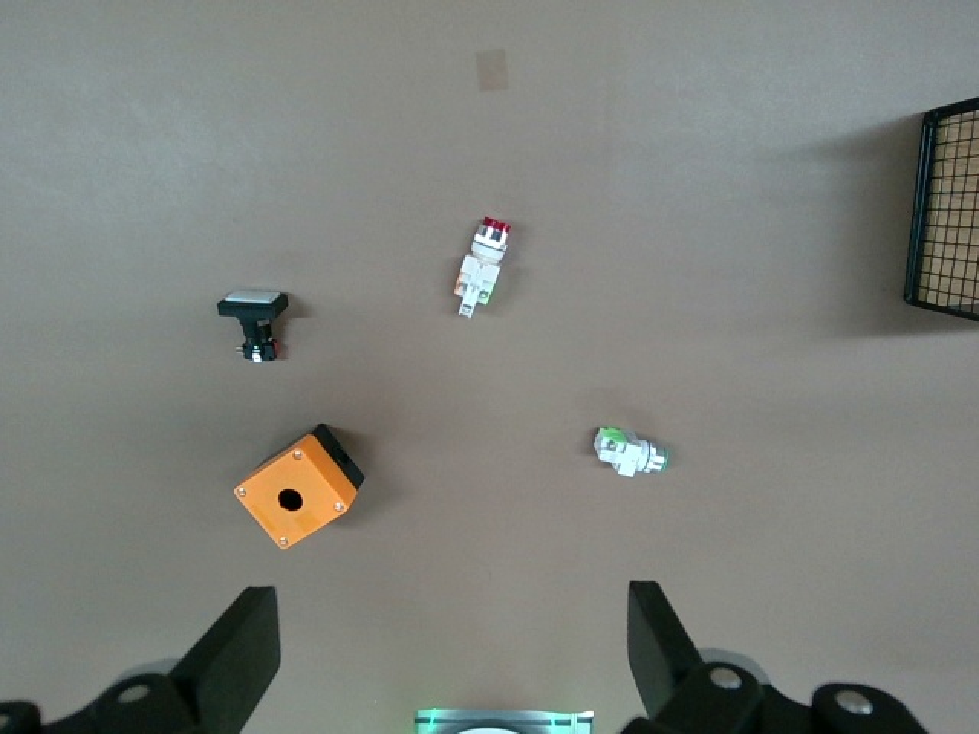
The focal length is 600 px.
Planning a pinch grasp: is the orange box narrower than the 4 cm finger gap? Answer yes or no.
no
